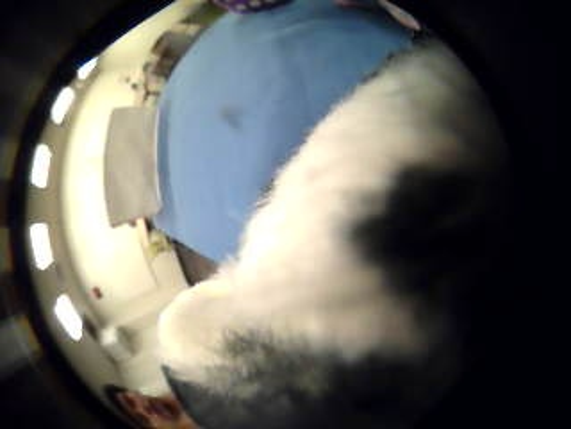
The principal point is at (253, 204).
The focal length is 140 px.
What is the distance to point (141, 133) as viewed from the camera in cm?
27.6

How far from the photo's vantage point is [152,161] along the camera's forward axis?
12.01 inches

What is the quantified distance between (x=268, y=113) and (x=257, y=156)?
0.085 feet

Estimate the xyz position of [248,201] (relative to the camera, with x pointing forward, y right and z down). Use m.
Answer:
(0.093, -0.003, -0.003)

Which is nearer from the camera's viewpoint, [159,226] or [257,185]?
[257,185]

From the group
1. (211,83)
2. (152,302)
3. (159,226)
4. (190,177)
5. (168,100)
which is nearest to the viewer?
(211,83)

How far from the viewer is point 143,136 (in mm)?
280

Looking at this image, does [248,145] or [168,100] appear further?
[168,100]

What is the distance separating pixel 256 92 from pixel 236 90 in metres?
0.02

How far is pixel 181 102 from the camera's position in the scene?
0.15 meters

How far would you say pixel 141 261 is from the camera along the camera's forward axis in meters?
2.23

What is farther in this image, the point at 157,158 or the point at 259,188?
the point at 157,158

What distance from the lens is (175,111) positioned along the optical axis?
0.557 feet

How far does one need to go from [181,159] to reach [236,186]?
12.0 cm

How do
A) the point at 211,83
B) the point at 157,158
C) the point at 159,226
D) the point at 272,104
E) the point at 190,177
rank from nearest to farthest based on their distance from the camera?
the point at 272,104 → the point at 211,83 → the point at 190,177 → the point at 157,158 → the point at 159,226

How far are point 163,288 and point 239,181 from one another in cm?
363.0

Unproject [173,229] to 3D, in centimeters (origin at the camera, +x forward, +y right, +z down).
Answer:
(26.0, -16.6, 5.1)

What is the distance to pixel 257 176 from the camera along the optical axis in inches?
3.24

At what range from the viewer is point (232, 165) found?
9.6cm

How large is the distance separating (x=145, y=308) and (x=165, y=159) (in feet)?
12.23

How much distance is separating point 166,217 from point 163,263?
313.9 cm

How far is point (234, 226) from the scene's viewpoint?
0.11 meters

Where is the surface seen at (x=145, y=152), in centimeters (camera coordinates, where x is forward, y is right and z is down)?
(29.0, -28.6, -13.9)
